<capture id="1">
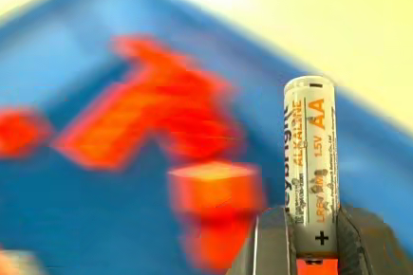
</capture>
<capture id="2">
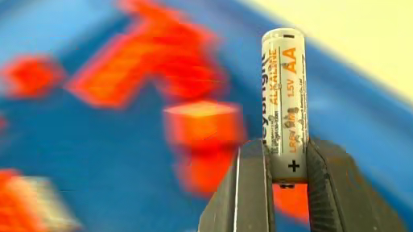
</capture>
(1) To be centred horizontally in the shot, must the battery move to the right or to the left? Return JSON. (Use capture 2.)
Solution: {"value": "left"}
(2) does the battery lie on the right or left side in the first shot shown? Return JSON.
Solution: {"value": "right"}
